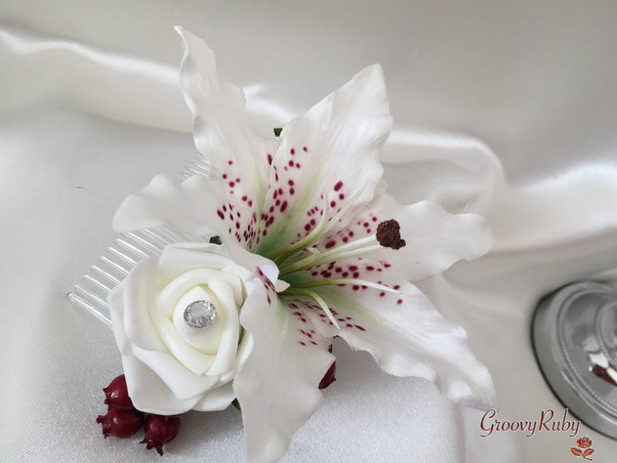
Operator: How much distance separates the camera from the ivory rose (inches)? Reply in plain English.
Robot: From the lens, the ivory rose is about 11.3 inches away.
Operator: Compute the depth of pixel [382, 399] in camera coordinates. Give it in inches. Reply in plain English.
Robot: Pixel [382, 399] has a depth from the camera of 14.8 inches.
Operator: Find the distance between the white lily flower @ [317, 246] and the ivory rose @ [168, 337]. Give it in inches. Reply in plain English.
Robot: A straight line from the white lily flower @ [317, 246] to the ivory rose @ [168, 337] would be 2.5 inches long.
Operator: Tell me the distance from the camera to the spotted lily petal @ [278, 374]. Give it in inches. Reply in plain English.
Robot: The distance from the camera to the spotted lily petal @ [278, 374] is 10.6 inches.
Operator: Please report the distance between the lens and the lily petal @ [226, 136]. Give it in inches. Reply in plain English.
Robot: The camera is separated from the lily petal @ [226, 136] by 11.7 inches.
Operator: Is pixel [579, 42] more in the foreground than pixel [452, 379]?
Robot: no
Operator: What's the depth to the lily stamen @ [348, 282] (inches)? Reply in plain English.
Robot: The lily stamen @ [348, 282] has a depth from the camera of 11.7 inches.
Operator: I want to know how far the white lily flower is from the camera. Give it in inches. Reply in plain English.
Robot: The white lily flower lies at roughly 12.5 inches from the camera.
